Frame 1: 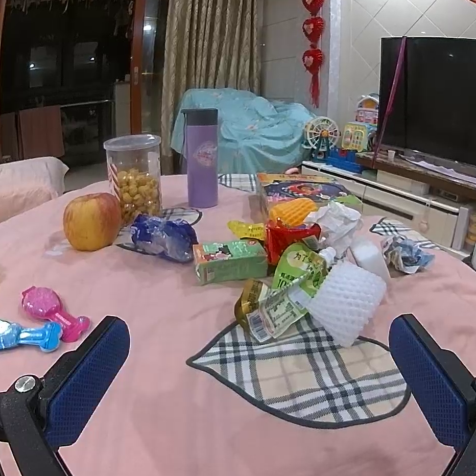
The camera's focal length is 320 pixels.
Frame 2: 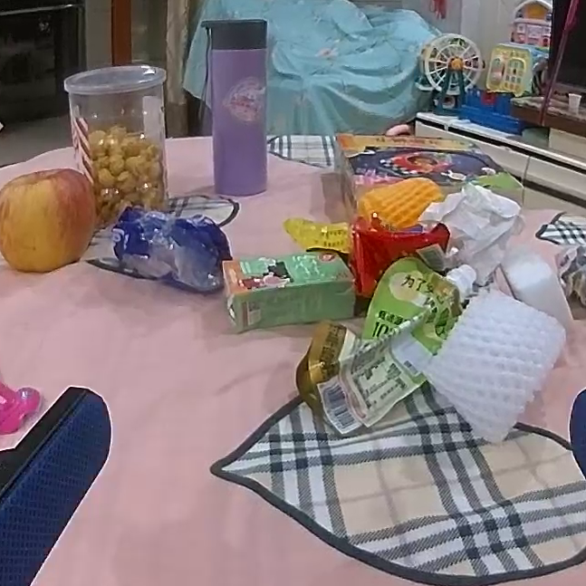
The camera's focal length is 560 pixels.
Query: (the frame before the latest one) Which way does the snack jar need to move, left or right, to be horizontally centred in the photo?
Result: right
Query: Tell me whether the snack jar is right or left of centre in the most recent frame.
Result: left
